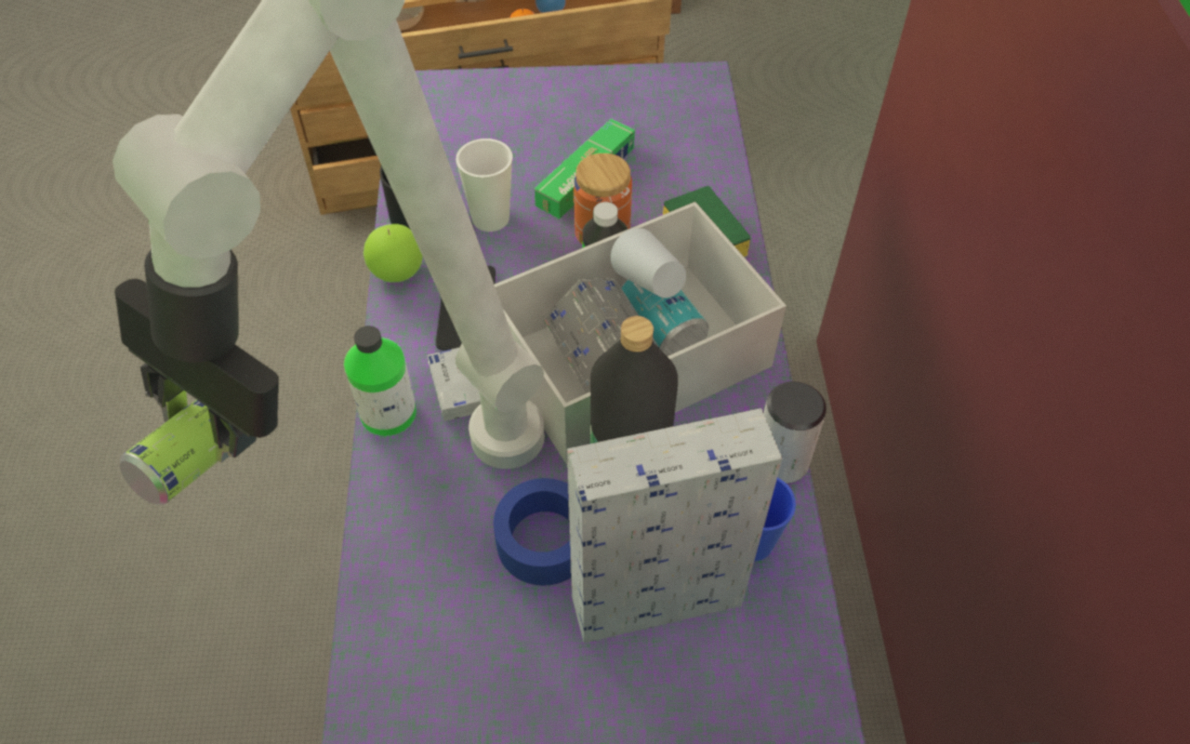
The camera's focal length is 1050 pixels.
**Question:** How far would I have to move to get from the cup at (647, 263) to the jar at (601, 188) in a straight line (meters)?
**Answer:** About 0.17 metres apart.

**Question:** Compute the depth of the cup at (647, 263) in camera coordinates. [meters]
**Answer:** About 1.24 metres.

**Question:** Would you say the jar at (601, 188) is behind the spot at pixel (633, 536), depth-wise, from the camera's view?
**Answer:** yes

